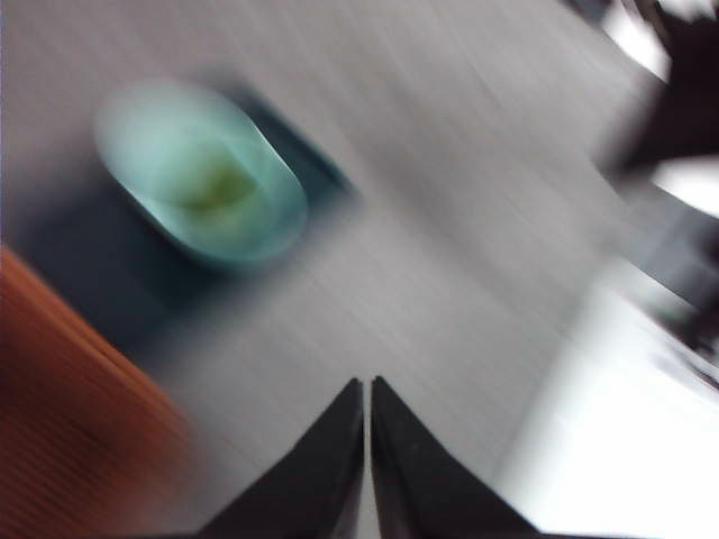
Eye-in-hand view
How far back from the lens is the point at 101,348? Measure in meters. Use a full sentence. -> The point at 101,348 sits 0.296 m from the camera.
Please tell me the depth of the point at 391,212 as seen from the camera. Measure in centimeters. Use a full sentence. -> The distance from the camera to the point at 391,212 is 51.0 cm.
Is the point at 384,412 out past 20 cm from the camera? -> no
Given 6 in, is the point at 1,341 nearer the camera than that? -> no
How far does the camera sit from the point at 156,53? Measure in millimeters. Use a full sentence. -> The z-distance from the camera to the point at 156,53 is 520 mm.
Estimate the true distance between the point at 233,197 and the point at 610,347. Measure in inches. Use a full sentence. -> distance from the point at 233,197 to the point at 610,347 is roughly 15.2 in
